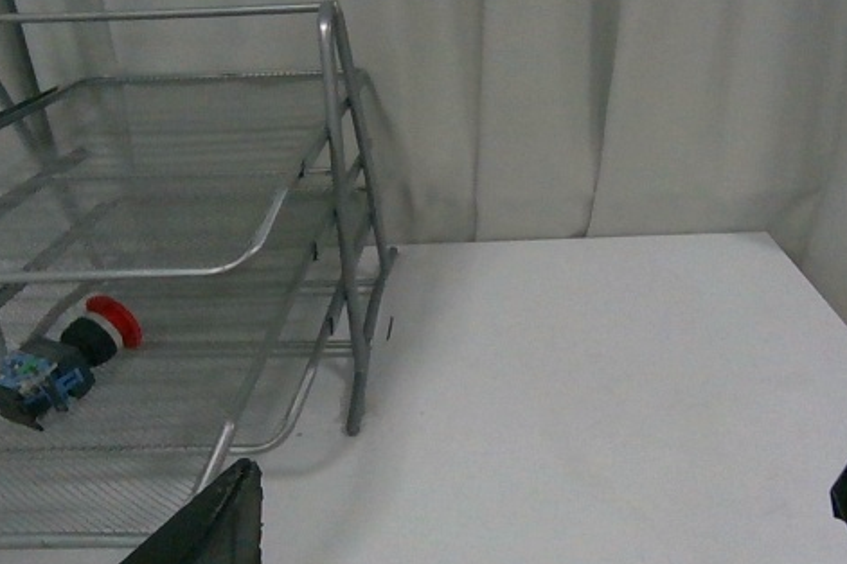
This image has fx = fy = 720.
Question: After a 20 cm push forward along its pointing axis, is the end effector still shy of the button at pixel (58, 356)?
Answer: yes

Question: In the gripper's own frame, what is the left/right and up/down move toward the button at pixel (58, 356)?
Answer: left 23.2 cm, then down 15.0 cm

